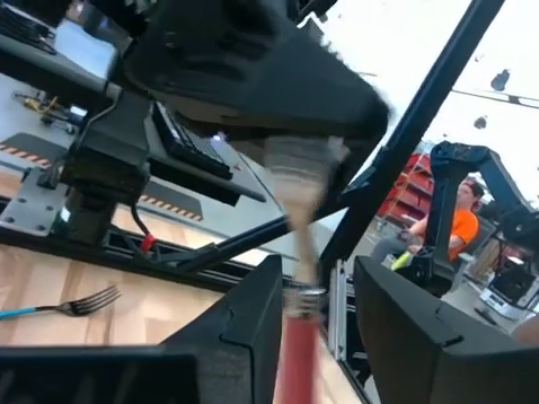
I want to touch the teal-handled fork. How should I move, in my own frame?
a. left: 22.3 cm, down: 16.8 cm, forward: 21.4 cm b. right: 22.3 cm, down: 16.8 cm, forward: 21.4 cm c. right: 22.3 cm, up: 16.8 cm, forward: 21.4 cm d. left: 22.3 cm, up: 16.8 cm, forward: 21.4 cm
a.
